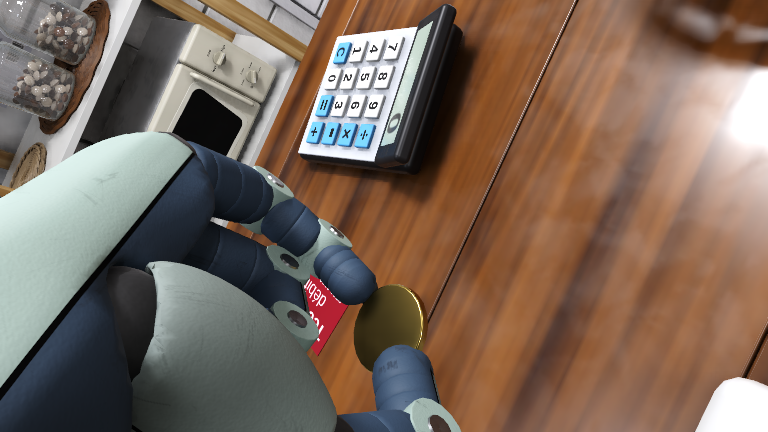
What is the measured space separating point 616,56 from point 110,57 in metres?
1.240

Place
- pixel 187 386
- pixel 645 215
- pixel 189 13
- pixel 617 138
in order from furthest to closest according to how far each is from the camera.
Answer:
pixel 189 13, pixel 617 138, pixel 645 215, pixel 187 386

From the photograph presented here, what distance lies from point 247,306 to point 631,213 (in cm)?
27.1

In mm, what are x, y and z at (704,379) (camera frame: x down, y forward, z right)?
(74, 265, 144)

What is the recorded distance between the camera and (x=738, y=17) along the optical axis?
302 mm

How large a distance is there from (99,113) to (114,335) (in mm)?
1875

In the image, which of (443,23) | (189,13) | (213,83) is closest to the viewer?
(443,23)

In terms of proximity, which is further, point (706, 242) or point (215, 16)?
point (215, 16)

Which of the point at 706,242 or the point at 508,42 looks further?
the point at 508,42

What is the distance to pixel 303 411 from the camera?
8.5 cm

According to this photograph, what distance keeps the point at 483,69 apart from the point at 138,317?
1.211 ft

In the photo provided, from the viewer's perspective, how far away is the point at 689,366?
27.0 centimetres

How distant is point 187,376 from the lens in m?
0.075

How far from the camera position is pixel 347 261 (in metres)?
0.152

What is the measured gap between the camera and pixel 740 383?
0.215 meters

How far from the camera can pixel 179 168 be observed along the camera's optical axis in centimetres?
10.5

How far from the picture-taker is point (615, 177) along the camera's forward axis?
322 mm

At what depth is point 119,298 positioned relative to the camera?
75 millimetres

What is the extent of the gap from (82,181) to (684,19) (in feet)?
1.082

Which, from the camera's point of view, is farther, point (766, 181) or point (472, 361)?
point (472, 361)

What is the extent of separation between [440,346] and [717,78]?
0.214 m

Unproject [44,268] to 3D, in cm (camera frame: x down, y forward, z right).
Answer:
(0.6, 6.8, -3.9)

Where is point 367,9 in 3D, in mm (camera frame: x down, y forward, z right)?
(-185, 527, -15)
